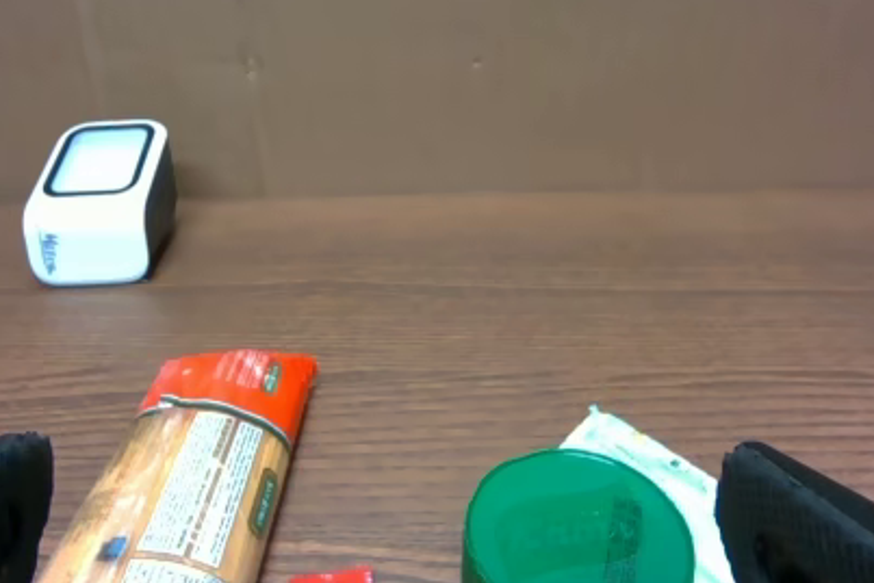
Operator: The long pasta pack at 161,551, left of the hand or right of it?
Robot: Measured against the claw, the long pasta pack at 161,551 lies left.
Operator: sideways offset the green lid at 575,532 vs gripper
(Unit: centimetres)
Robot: The lateral offset of the green lid at 575,532 from the gripper fingertips is 5.4 centimetres to the right.
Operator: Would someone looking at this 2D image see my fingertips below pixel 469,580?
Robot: No.
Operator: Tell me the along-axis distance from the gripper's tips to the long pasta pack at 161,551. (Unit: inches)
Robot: The forward offset of the long pasta pack at 161,551 from the gripper's fingertips along the tool axis is 4.4 inches.
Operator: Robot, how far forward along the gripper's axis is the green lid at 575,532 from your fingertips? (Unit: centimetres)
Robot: The approach depth from the fingertips to the green lid at 575,532 is about 7.1 centimetres.
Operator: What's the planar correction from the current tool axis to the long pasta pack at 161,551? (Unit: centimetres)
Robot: The alignment correction needed for the long pasta pack at 161,551 in the gripper's frame is 8.3 centimetres to the left and 15.1 centimetres down.
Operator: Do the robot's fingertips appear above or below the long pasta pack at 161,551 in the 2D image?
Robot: In the 2D image, the robot's fingertips are above the long pasta pack at 161,551.
